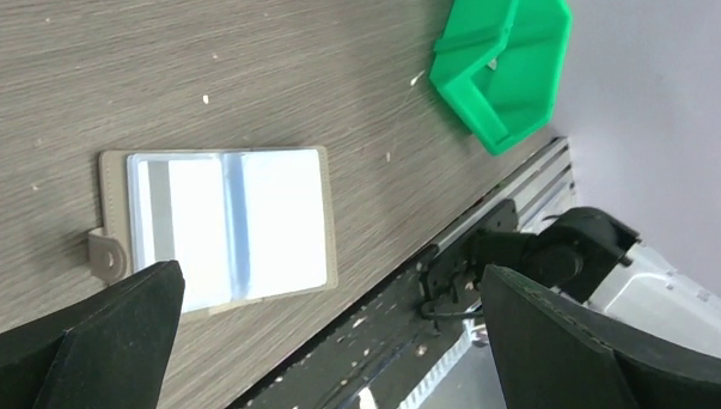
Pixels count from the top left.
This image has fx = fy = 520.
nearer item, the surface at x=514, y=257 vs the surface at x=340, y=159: The surface at x=340, y=159
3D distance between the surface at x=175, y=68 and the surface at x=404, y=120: 9.1 in
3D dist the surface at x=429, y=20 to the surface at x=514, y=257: 9.7 in
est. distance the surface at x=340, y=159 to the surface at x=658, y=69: 18.9 in
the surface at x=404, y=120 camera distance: 18.9 in
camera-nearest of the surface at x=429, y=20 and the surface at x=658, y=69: The surface at x=429, y=20
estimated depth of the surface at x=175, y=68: 12.1 in
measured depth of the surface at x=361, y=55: 17.2 in
